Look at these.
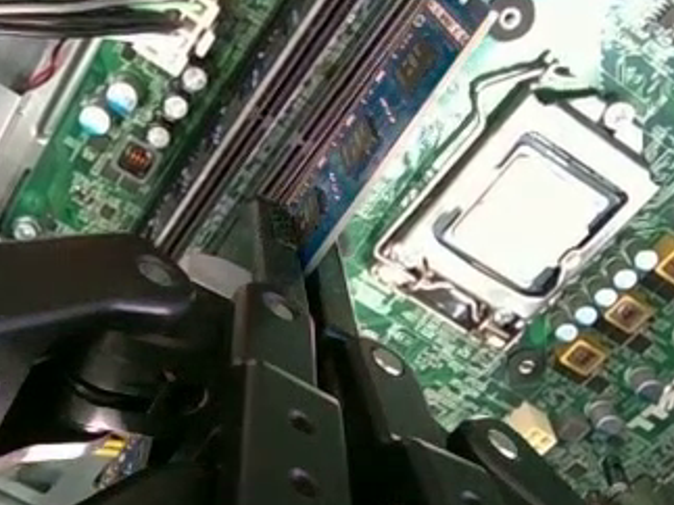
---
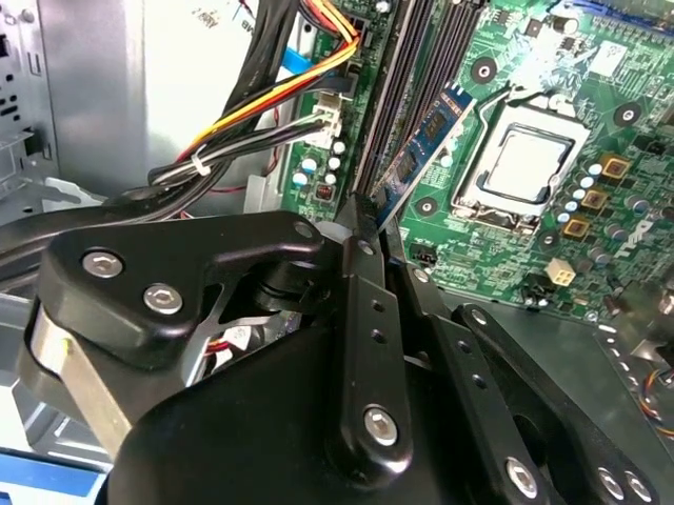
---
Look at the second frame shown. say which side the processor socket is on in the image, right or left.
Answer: Right
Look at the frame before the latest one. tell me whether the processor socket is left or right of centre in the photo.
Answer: Right
